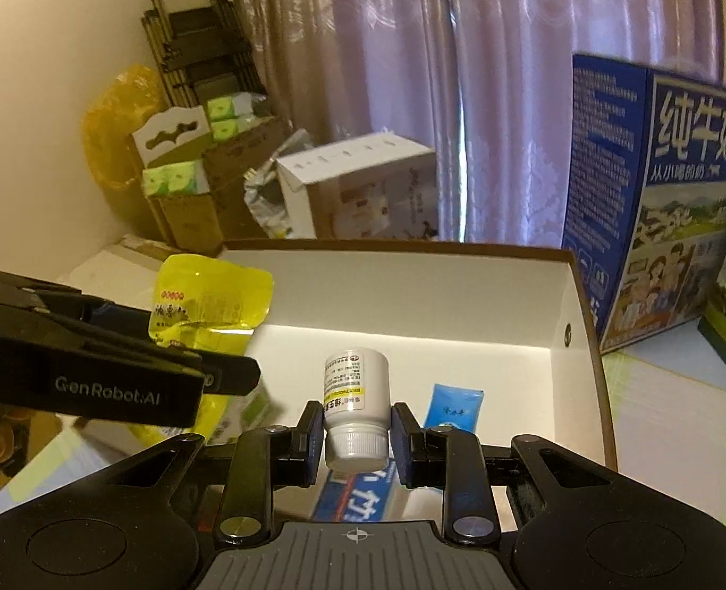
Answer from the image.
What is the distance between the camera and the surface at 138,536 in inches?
1.8 inches
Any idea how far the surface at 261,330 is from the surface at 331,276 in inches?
4.9 inches
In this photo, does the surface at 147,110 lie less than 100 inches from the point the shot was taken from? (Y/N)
Y
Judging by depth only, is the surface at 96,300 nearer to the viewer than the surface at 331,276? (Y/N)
Y
